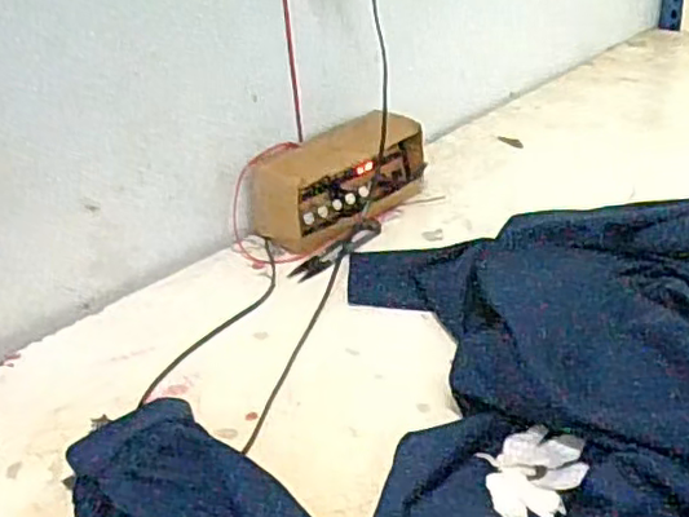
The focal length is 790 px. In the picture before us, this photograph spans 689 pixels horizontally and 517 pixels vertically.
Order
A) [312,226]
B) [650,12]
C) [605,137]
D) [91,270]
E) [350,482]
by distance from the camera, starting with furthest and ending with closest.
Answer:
[650,12] → [605,137] → [312,226] → [91,270] → [350,482]

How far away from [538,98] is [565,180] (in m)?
0.223

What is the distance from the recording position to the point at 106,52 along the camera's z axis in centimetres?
67.2

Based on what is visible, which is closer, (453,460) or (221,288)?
(453,460)

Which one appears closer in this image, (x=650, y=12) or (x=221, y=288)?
(x=221, y=288)

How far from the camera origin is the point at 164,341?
0.652 metres

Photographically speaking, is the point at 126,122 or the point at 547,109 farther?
the point at 547,109

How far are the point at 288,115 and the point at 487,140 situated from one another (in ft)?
0.871

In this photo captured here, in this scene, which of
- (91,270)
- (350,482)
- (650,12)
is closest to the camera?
(350,482)

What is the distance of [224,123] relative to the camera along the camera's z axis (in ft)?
2.465

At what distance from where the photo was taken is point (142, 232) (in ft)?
2.356

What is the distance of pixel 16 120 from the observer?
620mm

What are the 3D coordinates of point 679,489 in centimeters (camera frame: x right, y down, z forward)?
(19.0, 13.1, 44.1)

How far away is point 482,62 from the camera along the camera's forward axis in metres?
0.997

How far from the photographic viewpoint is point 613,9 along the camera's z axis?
113.2 centimetres

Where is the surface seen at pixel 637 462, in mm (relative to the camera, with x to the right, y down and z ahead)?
(175, 121, 464)

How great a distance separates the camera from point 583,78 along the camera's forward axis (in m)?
1.077

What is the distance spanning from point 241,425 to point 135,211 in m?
0.247

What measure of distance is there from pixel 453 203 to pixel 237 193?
222 mm

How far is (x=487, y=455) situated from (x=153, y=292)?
355 millimetres

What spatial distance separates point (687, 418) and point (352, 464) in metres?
0.213

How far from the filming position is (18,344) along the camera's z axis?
652 millimetres

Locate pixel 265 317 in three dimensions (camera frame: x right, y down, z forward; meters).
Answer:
(-0.067, 0.050, 0.672)
